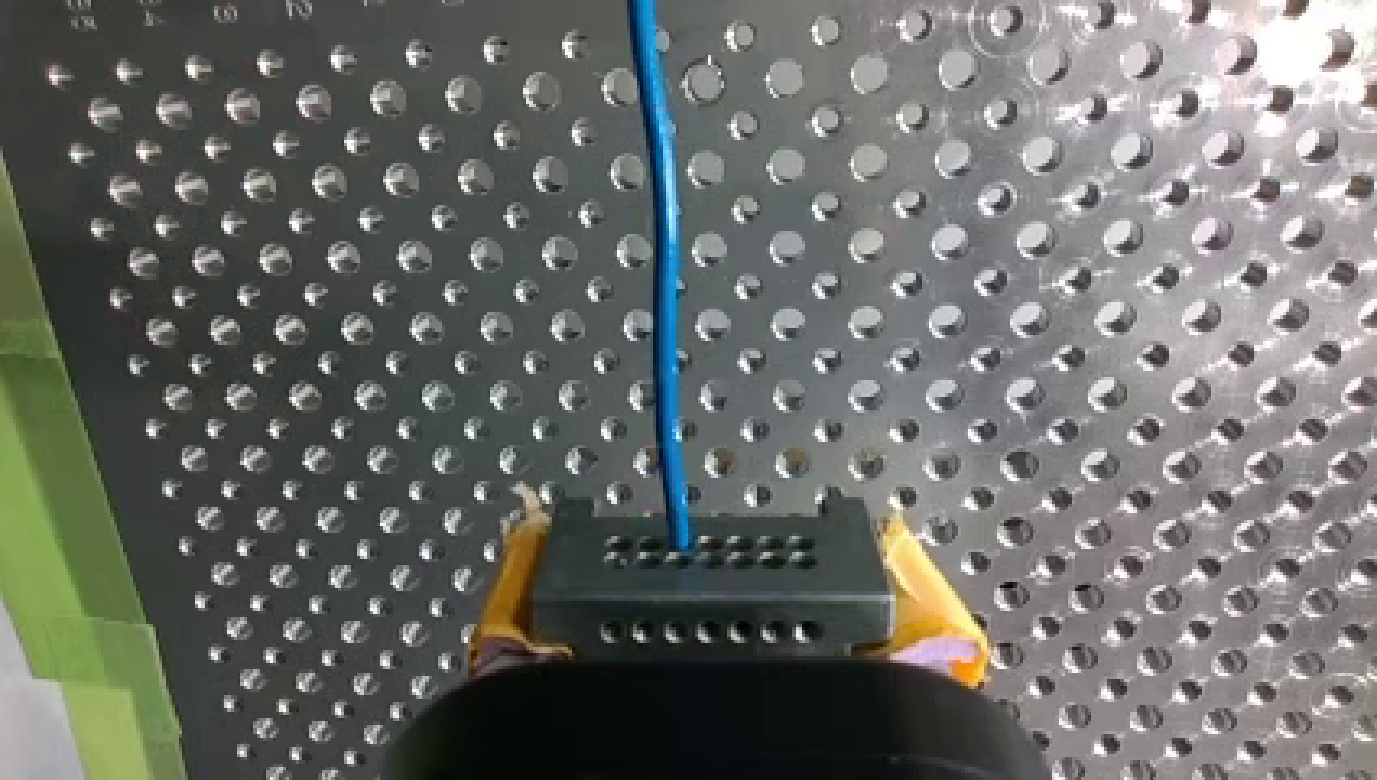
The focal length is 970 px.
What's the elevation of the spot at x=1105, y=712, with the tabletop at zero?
0mm

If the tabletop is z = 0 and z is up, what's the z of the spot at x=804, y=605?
157mm

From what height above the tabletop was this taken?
247mm

